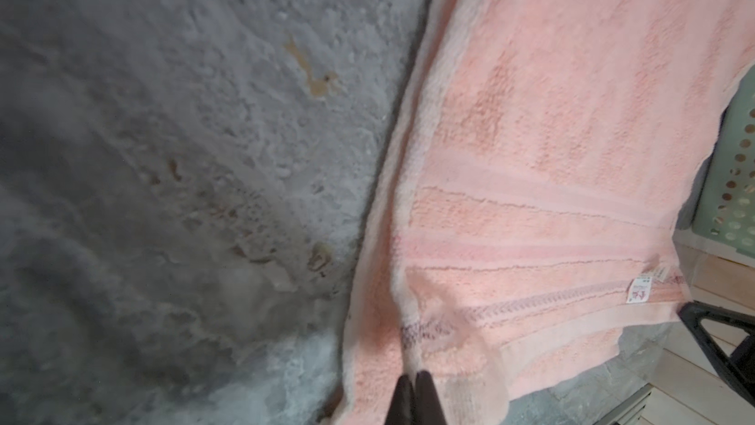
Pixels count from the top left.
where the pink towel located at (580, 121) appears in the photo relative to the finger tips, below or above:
above
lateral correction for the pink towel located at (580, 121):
right
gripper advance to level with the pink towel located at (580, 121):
74 millimetres
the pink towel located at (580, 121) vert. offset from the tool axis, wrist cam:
61 millimetres up
